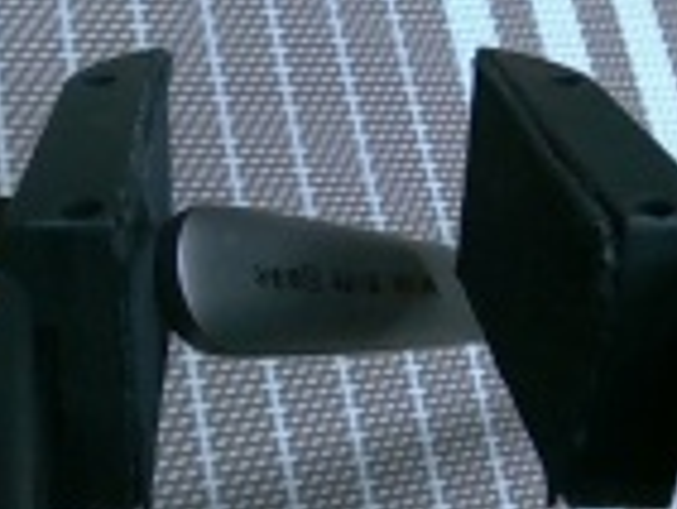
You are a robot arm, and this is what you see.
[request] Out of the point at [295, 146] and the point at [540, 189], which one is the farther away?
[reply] the point at [295, 146]
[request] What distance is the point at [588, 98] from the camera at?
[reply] about 10.0 cm
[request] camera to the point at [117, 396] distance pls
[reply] about 8.4 cm
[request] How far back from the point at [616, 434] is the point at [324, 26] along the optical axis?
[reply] about 10.4 cm
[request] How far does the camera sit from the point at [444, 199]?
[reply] about 19.4 cm
